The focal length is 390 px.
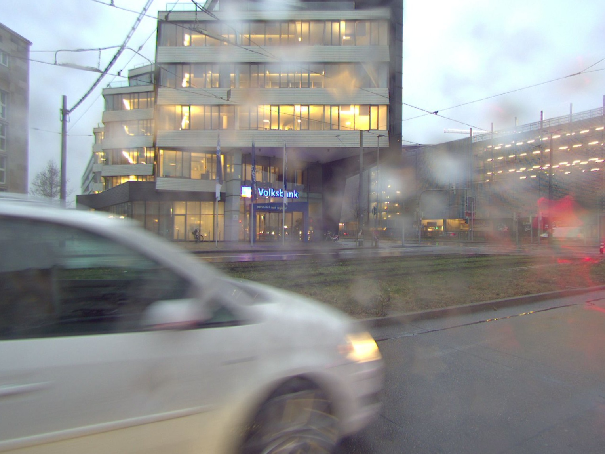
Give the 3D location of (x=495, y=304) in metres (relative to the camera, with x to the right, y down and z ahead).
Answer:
(3.75, 1.45, 7.59)

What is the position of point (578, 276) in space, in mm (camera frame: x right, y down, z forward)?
(7920, 1359, 11229)

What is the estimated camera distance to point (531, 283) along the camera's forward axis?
964 centimetres

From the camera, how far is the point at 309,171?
1796 inches

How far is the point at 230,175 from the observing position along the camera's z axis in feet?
118

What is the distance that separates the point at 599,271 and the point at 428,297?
8.26 meters

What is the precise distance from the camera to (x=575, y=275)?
1104 centimetres

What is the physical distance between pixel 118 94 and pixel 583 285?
37.6 feet

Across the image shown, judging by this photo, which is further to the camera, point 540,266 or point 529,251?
point 529,251

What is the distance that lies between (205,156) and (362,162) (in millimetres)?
18914

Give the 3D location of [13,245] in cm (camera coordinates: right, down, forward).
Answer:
(-134, 8, 180)

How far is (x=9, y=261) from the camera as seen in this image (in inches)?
70.7

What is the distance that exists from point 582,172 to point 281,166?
71148 millimetres

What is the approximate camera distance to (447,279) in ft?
32.9

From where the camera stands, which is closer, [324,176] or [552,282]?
[552,282]

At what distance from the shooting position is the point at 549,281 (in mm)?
10199

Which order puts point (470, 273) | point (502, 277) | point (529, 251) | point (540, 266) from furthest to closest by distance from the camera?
point (529, 251), point (540, 266), point (470, 273), point (502, 277)

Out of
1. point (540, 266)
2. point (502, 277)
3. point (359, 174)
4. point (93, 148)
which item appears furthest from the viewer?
point (93, 148)

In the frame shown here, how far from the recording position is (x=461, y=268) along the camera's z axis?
12.7 m

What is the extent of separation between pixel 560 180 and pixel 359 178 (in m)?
64.3

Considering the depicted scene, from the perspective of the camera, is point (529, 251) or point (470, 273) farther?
point (529, 251)

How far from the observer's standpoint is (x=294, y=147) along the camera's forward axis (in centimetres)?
3651

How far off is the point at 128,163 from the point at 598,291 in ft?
179
